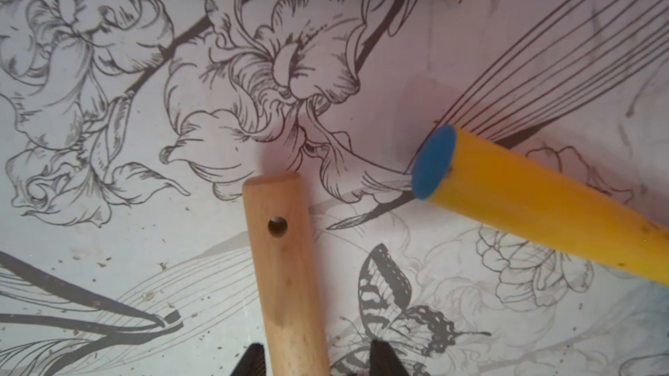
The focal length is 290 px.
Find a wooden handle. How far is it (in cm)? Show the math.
Location: (274, 194)
Endpoints: (259, 291), (315, 282)
Apparent span = sqrt((315 - 259)^2 + (291 - 282)^2) = 57 px
Real span: about 2.1 cm
Depth = focal length * real span / apparent span = 290 * 2.1 / 57 = 10.7 cm
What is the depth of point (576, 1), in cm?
9.6
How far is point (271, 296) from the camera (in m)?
0.106
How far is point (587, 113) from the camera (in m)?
0.104
